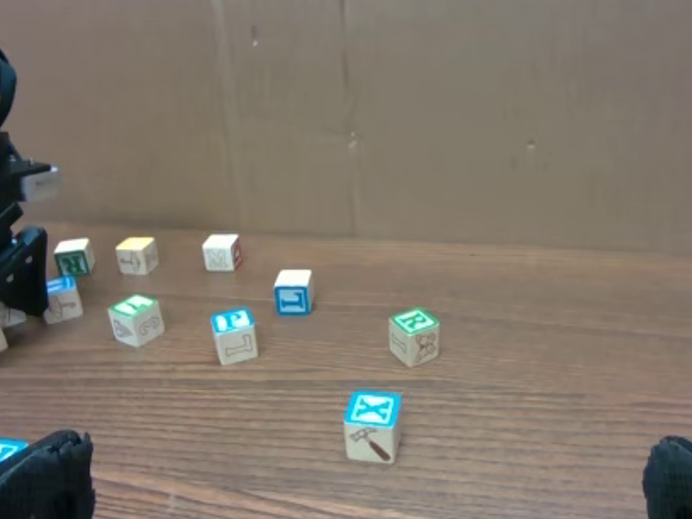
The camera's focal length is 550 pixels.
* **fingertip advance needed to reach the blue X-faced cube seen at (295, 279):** 369 mm.
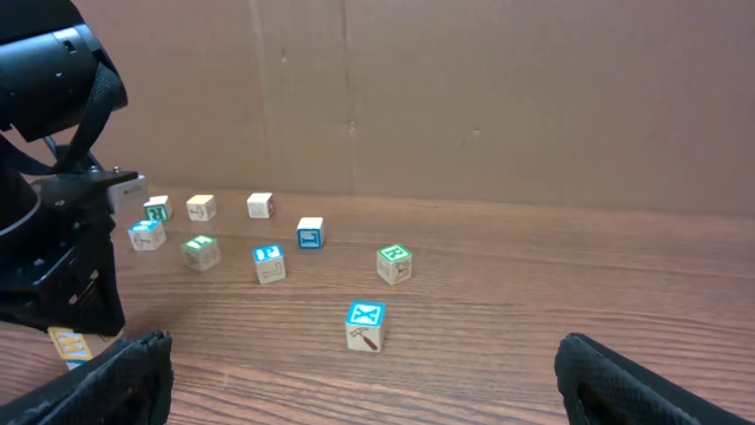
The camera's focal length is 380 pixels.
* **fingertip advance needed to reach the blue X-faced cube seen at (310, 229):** 359 mm.
